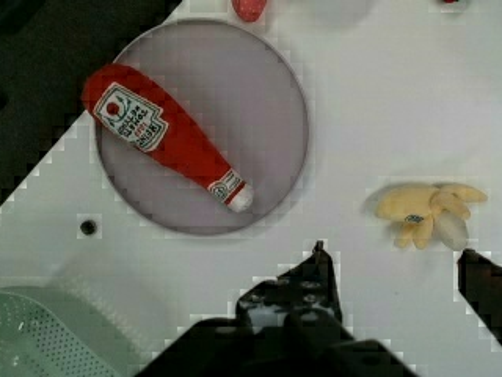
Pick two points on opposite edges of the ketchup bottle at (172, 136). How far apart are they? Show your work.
Real span ≈ 5.8 cm
Opposite edges: (156, 160), (187, 114)
Apparent span = √((187 - 156)² + (160 - 114)²) = 55 px
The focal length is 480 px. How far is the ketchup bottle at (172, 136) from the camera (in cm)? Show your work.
Depth = focal length · real span / apparent span = 480 · 5.8 / 55 = 50.6 cm
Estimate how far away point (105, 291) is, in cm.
56.5
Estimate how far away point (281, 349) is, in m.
0.10
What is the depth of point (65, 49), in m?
1.32
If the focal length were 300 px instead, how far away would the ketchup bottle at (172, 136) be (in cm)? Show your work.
Depth = focal length · real span / apparent span = 300 · 5.8 / 55 = 31.6 cm
